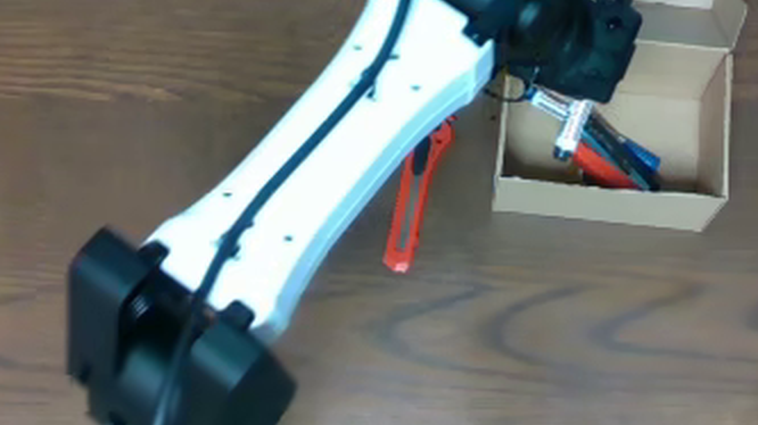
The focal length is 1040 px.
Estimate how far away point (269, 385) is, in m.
0.470
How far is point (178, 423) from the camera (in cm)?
46.8
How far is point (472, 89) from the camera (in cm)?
51.7
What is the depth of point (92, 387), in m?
0.500
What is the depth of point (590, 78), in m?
0.663
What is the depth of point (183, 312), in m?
0.505
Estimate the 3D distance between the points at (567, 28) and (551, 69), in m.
0.042
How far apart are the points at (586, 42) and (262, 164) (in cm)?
26.3
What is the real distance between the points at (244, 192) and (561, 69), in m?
0.266
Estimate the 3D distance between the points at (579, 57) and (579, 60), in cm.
0.3
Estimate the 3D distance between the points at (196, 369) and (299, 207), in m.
0.080
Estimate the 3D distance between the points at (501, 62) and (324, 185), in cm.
12.5
